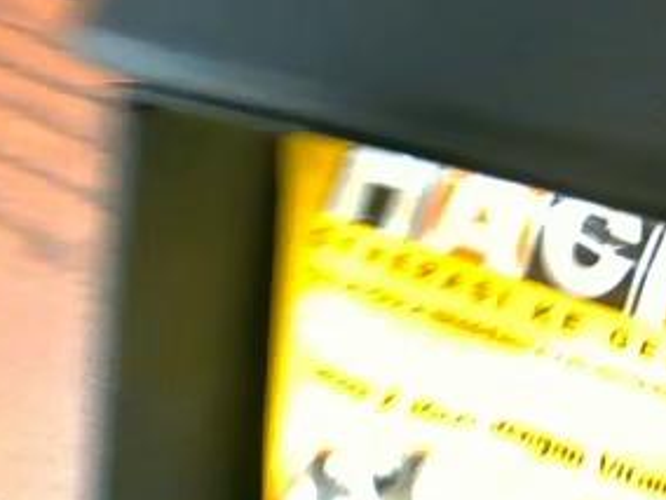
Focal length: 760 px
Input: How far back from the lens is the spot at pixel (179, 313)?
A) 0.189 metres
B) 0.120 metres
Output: B
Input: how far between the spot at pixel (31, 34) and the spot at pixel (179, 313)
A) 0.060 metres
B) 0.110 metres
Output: B
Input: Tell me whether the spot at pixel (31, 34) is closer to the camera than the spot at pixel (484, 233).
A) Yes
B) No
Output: B
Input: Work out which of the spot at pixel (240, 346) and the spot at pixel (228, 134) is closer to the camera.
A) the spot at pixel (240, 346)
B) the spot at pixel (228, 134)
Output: B
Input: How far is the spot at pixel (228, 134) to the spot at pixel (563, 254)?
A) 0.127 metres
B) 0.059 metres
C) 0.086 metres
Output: B
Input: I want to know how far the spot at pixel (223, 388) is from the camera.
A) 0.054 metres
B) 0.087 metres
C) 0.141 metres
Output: C
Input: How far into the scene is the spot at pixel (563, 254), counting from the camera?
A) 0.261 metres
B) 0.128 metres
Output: B
